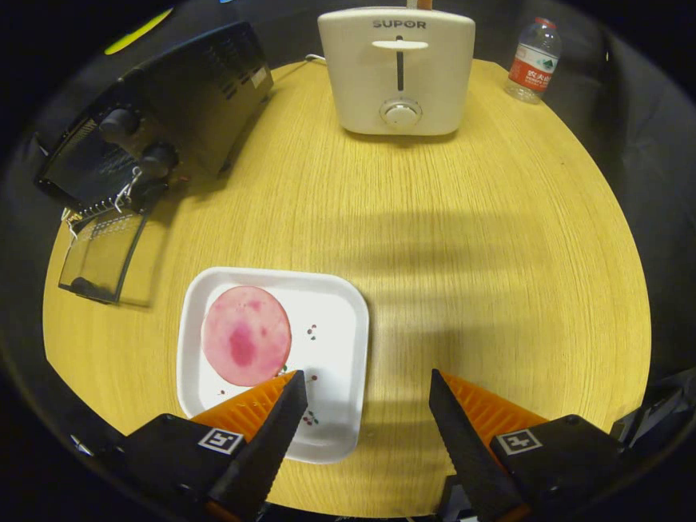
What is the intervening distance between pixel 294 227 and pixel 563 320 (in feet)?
0.748

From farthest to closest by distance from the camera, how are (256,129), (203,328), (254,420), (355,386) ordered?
1. (256,129)
2. (203,328)
3. (355,386)
4. (254,420)

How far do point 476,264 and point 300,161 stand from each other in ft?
0.644

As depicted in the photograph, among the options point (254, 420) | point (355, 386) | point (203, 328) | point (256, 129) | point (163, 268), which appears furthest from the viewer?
point (256, 129)

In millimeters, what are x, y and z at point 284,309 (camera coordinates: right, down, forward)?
(-45, 39, 174)

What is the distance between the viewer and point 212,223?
0.228 meters

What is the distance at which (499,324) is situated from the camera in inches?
5.74

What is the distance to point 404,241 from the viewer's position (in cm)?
18.5

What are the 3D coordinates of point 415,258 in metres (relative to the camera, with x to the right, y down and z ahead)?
(0.048, -0.002, 0.178)

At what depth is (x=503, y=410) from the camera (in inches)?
3.05

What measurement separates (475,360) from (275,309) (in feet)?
0.461

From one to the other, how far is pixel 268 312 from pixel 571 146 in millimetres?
408

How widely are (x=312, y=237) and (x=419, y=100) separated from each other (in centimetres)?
17.0

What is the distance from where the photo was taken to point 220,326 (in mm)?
173

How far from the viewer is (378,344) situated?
0.515 feet

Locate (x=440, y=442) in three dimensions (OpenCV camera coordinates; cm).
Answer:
(5.5, 13.3, 11.6)

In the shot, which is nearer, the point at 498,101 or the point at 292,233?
the point at 292,233

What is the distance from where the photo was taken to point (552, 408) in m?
0.104

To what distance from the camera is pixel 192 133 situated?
0.564ft

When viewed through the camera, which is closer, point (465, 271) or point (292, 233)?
point (465, 271)

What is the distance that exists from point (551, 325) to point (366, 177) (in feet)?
0.671

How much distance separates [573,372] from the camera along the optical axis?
0.368 ft

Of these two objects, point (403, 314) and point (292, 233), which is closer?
point (403, 314)
